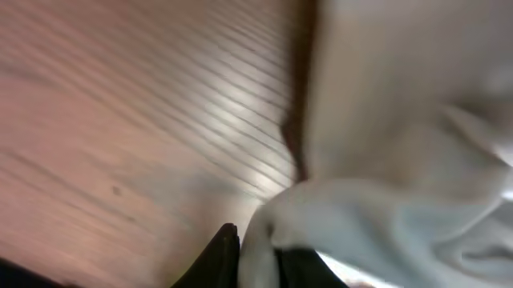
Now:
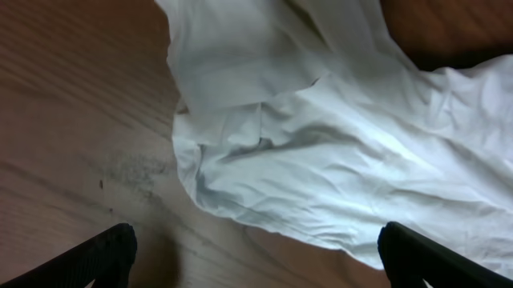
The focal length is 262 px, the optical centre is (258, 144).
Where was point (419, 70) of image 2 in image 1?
out of view
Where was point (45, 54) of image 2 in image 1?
[14, 13]
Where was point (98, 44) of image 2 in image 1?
out of view
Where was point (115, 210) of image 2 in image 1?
[135, 220]
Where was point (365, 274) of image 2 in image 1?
out of view
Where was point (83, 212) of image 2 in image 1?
[102, 215]
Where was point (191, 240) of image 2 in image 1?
hidden
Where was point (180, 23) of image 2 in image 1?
out of view
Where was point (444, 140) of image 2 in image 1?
out of view
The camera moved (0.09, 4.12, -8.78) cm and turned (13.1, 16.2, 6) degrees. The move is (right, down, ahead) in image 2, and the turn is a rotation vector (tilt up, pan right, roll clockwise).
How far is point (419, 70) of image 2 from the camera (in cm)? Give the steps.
In image 1: out of view, so can't triangulate
Depth ≈ 21.8 cm
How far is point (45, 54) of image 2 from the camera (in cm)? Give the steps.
In image 1: (14, 13)
Lens distortion: small
Corrected for the turn = (14, 13) rotated by (-13.1, -16.2, -6) degrees = (-157, 82)
Shift in x = -157 − 45 = -202 px
Pixels from centre = -157 − 258 = -415 px
Depth = (focal length × move right − pixels from centre × move ahead) / shift = (262 × 0.09 − (-415) × (-8.78)) / (-202) = (23.58 − 3643.7) / (-202) = -3620.12 / (-202) = 17.9 cm
